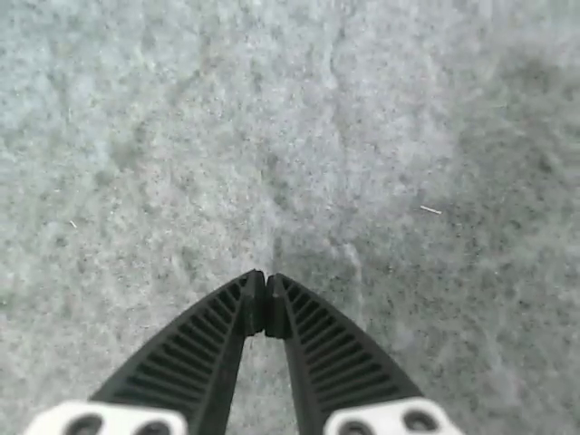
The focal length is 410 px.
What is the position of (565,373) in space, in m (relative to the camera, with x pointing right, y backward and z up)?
(0.085, -0.129, -0.049)

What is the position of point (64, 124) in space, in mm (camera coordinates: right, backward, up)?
(-85, -149, 34)

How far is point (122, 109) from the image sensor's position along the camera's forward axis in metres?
0.149

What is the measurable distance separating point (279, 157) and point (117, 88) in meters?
0.065

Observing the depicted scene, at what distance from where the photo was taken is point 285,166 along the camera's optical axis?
0.142 meters

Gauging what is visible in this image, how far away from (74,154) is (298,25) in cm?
9.3

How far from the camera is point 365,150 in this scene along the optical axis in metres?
0.141

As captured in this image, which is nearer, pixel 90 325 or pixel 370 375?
pixel 370 375

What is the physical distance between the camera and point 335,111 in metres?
0.143

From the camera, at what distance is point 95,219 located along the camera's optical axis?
144 millimetres

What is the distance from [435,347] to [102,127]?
138mm

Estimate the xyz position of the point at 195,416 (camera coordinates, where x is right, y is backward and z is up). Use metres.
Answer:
(-0.019, -0.073, -0.036)

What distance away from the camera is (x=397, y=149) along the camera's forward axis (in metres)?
0.140

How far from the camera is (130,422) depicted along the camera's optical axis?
6.7 cm

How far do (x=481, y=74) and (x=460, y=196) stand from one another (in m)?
0.043

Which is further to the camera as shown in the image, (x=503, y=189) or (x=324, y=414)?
(x=503, y=189)

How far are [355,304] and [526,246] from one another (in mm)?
59

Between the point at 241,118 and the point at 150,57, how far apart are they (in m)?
0.041

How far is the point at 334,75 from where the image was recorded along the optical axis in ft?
0.475

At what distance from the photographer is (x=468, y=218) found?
0.136 m

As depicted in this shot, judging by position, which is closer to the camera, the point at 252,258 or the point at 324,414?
the point at 324,414
